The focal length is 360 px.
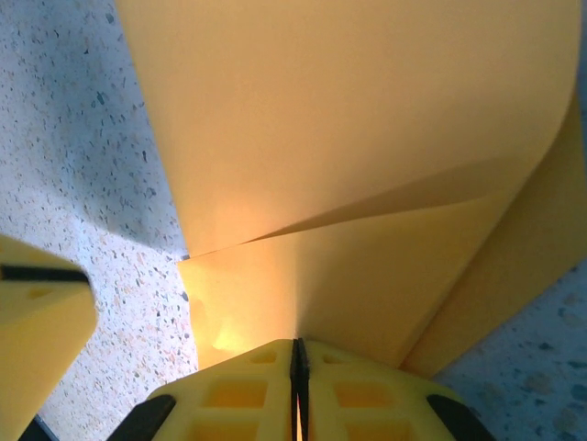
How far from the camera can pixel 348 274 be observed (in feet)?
0.259

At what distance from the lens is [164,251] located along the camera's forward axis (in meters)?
0.123

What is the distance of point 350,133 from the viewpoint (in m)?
0.071

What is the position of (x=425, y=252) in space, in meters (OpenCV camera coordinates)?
(0.024, 0.005, 0.067)

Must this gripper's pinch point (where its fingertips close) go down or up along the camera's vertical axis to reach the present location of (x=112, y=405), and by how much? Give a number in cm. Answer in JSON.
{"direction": "down", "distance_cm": 6.5}

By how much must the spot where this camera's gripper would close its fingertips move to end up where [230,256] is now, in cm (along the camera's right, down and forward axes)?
(-2.0, -2.5, 0.9)

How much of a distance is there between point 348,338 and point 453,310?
0.026 meters

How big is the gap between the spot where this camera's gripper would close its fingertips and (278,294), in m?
0.017

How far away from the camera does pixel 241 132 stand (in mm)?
88

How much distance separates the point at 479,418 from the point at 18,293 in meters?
0.107

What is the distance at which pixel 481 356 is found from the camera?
2.60 inches

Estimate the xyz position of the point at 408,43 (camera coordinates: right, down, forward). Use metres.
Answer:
(0.019, -0.030, 0.060)

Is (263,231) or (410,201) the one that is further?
(263,231)

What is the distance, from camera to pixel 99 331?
179 millimetres

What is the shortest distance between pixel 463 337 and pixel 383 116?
1.73 inches

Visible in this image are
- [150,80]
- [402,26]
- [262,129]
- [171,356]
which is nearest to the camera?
[402,26]

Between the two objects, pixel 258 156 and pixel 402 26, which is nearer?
pixel 402 26

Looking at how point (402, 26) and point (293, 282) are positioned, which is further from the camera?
point (293, 282)

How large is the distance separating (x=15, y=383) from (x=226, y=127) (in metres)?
0.076

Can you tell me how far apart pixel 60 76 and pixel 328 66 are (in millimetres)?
122

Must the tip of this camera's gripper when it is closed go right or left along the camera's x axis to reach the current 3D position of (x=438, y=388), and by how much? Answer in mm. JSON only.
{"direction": "right", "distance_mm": 25}

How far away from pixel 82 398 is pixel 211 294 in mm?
182

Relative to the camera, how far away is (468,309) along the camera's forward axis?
0.065 meters

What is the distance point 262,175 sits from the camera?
87 millimetres

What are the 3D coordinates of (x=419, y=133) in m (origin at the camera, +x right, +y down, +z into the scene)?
(0.022, -0.016, 0.063)

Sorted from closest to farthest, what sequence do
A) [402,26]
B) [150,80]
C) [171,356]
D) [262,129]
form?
[402,26]
[262,129]
[150,80]
[171,356]

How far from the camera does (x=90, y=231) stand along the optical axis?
15.6cm
